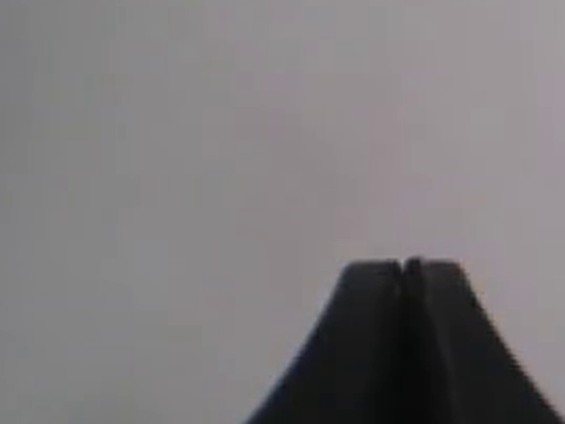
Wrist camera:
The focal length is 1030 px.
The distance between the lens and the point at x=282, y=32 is seventy centimetres.
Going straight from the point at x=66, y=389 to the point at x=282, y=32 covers twenty-eight centimetres.
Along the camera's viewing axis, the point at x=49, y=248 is seventy centimetres out.
